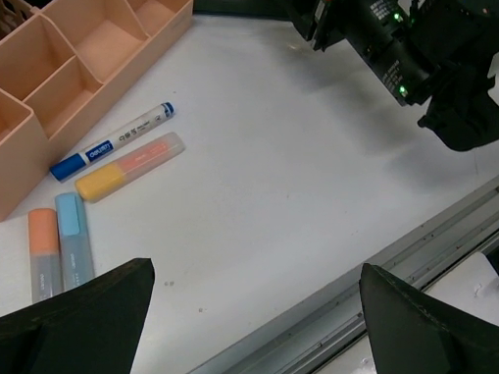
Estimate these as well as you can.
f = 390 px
As the wrist camera sees it, which direction, left or right, takes the gripper away from contact with the yellow-orange highlighter at (137, 163)? Answer: right
Which is nearer to bumping into the top border of the picture: the yellow-orange highlighter at (137, 163) or the blue-capped highlighter at (76, 261)? Answer: the yellow-orange highlighter
Which sideways direction, right or left, would not bring the gripper nearer to the yellow-orange highlighter at (137, 163) as the camera sees it? Answer: right
Sweeping sideways from the photo's centre, which direction gets you to the blue-capped highlighter at (76, 261) before you hit the edge, right or left? Answer: left
If the screen darkens row by row starting at the top, which of the blue-capped highlighter at (76, 261) or the yellow-orange highlighter at (137, 163) goes dark first? Answer: the yellow-orange highlighter
